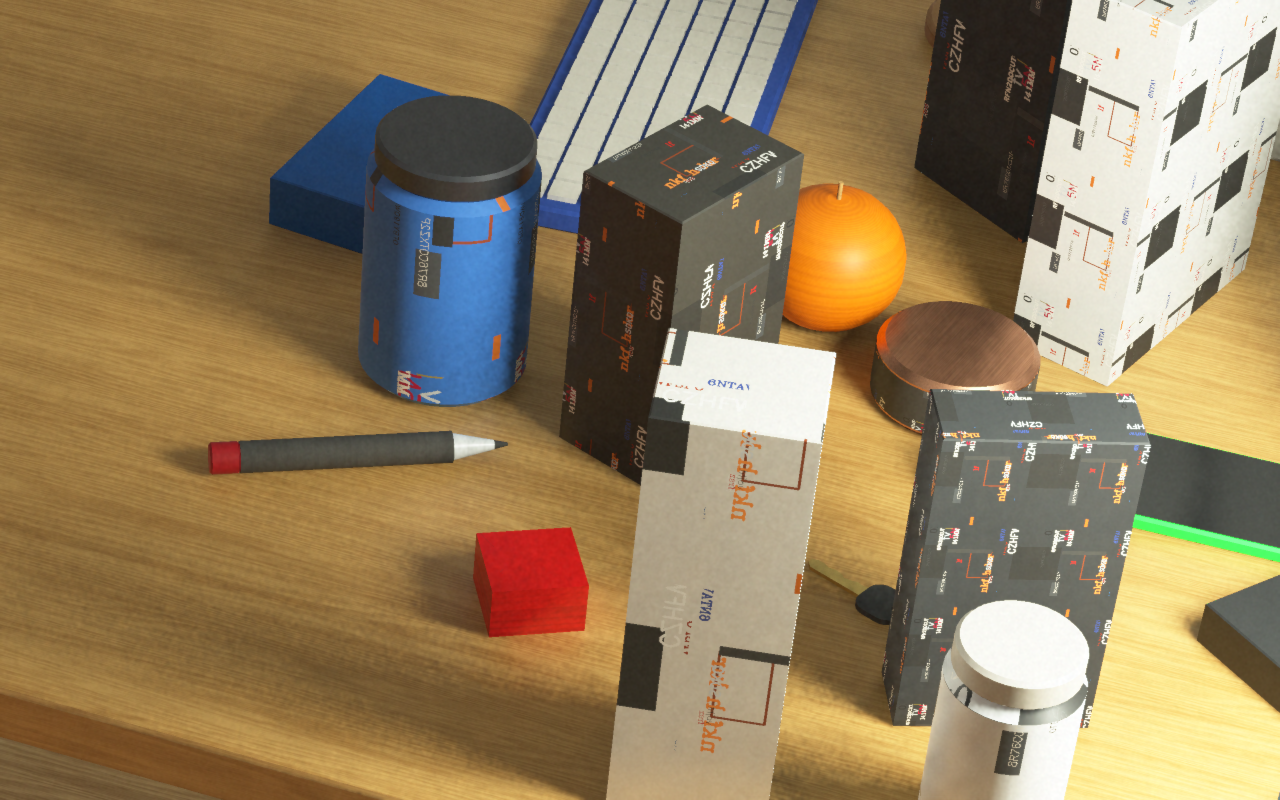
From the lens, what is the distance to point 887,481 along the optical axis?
1.680 m

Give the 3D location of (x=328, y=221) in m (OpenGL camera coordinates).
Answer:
(-0.167, 0.096, -1.800)

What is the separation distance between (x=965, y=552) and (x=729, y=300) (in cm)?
21.9

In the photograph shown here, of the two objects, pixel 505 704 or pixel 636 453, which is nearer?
pixel 505 704

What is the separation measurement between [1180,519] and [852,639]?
19.6 cm

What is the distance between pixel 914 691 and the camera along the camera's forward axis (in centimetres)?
151.7

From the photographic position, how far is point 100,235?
1.796 meters

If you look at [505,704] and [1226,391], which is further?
[1226,391]

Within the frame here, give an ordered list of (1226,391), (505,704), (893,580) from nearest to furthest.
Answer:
(505,704)
(893,580)
(1226,391)

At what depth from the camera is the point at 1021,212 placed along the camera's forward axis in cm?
186.1

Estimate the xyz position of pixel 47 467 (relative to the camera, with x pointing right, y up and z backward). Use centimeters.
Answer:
(-28.8, -3.3, -162.9)

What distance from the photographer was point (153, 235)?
180.0 centimetres

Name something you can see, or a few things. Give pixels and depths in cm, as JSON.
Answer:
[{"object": "key", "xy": [866, 599], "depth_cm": 159.7}]

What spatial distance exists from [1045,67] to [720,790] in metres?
0.529

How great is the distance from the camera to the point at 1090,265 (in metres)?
1.734

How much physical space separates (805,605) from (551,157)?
381 millimetres

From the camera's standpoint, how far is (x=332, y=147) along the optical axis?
182.9 cm

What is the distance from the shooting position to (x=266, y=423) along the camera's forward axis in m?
1.673
